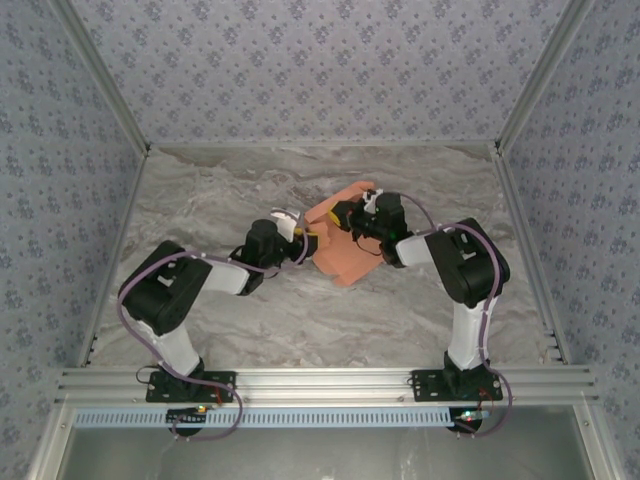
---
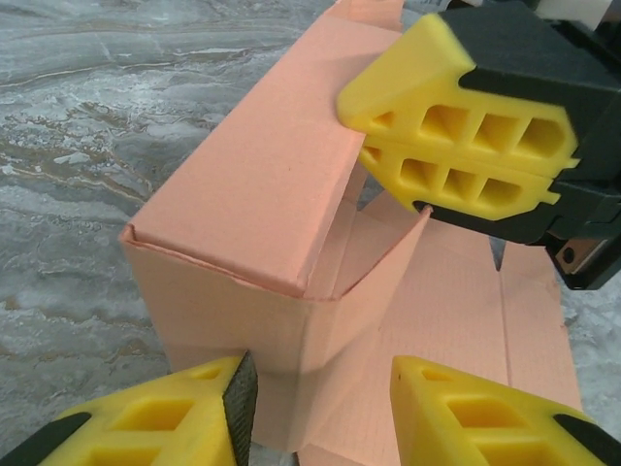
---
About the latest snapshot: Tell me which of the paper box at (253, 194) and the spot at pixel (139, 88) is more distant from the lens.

the spot at pixel (139, 88)

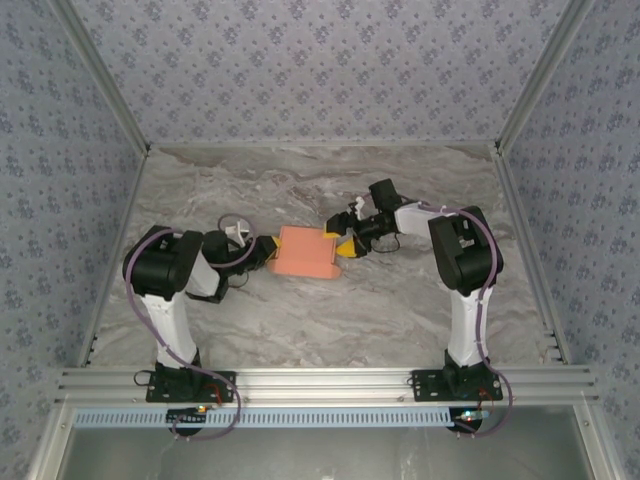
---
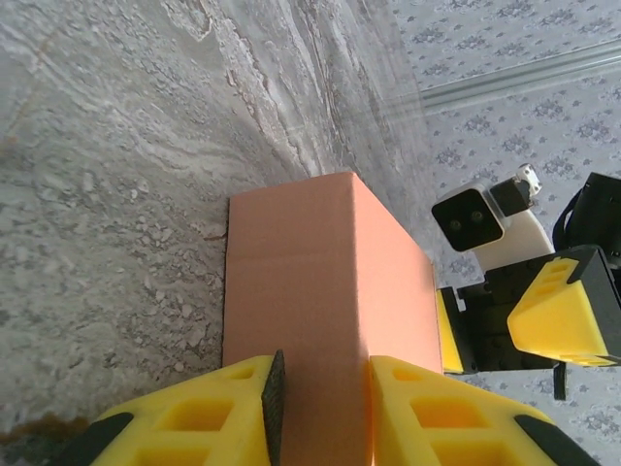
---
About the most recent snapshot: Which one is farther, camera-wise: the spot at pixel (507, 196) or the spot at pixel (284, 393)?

the spot at pixel (507, 196)

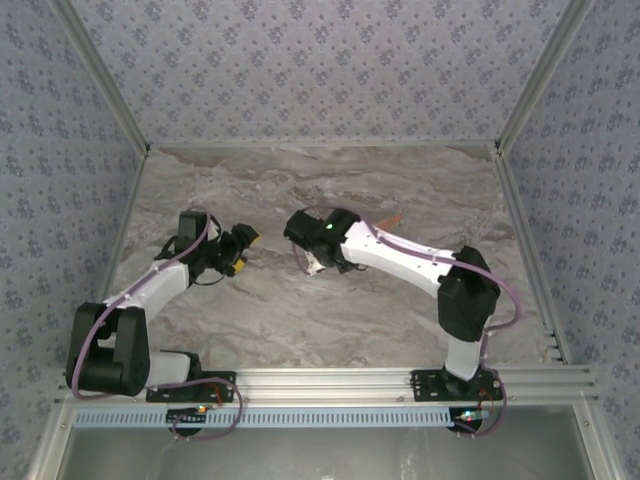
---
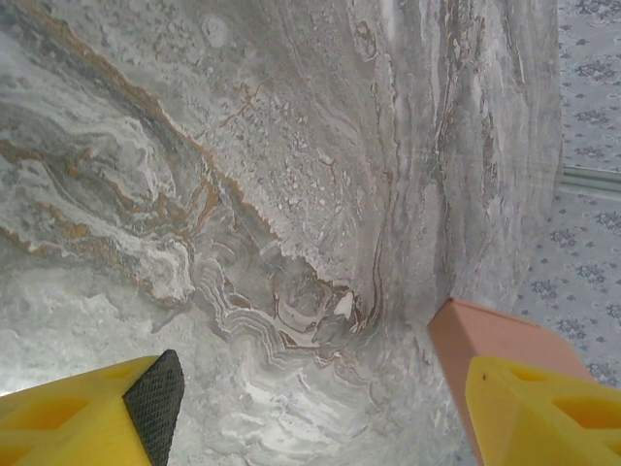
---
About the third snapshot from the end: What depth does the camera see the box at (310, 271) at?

99mm

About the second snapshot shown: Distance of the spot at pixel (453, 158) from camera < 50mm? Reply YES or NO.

NO

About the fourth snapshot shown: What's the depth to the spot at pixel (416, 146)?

562mm

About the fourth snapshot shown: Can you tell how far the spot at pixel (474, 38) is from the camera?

642mm

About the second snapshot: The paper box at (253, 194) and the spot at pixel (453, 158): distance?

57mm

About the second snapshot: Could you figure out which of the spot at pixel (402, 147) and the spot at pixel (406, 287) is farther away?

the spot at pixel (406, 287)

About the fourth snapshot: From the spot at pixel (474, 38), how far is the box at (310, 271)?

698mm

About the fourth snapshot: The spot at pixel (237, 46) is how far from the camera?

134mm

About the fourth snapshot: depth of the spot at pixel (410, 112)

548mm

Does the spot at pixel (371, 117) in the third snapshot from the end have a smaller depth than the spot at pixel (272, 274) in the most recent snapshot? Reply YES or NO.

NO

